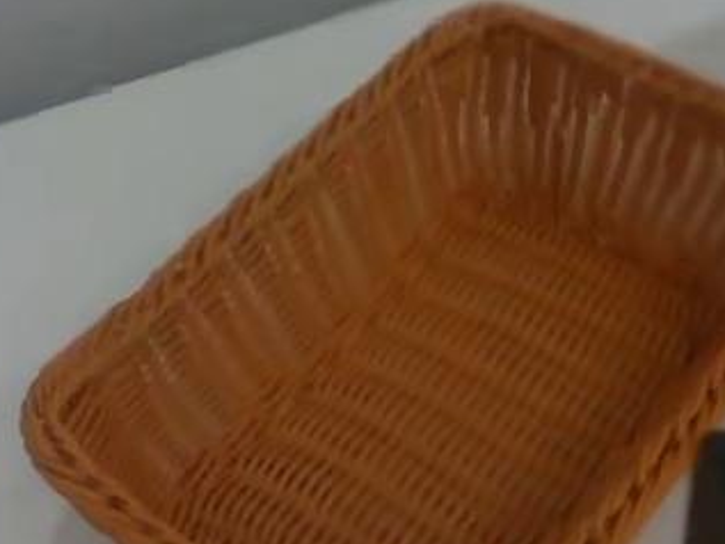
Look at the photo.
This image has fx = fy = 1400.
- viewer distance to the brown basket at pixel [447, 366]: 23.9 inches
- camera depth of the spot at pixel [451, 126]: 25.8 inches
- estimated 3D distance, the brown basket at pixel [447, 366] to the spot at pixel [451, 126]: 4.7 inches
